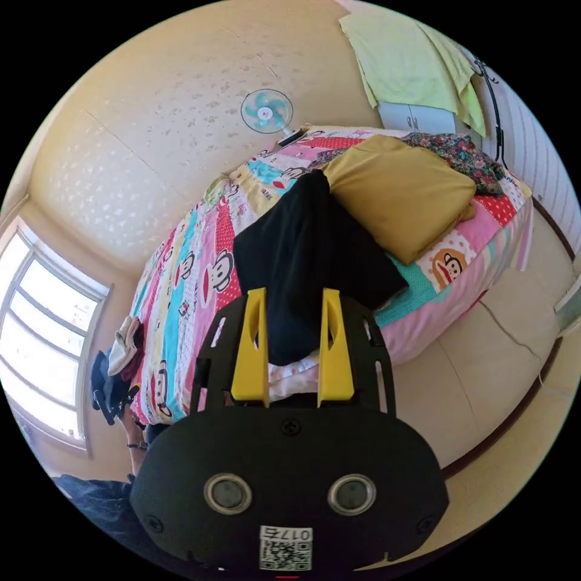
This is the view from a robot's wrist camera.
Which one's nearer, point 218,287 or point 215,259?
point 218,287
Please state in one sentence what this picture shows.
The picture shows a fisheye view of a bedroom in which a gripper with yellow fingers is positioned over a bed bearing fabric items on a colourful cartoon-patterned cover.
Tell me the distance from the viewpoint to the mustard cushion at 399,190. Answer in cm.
26.0
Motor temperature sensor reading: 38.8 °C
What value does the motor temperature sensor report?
38.8 °C
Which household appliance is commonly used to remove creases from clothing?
An iron
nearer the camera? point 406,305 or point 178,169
point 406,305
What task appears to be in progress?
Handling or folding clothes
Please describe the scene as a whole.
A bed with a bright, cartoon-patterned cover stands in a room with pale walls, and dark and mustard-coloured fabric items lie upon it. A fan is visible beyond the bed, a window admits light on the left, and a pale yellow-green cloth hangs at the upper right. A black gripper with yellow fingers occupies the foreground.
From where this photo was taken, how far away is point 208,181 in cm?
130.3
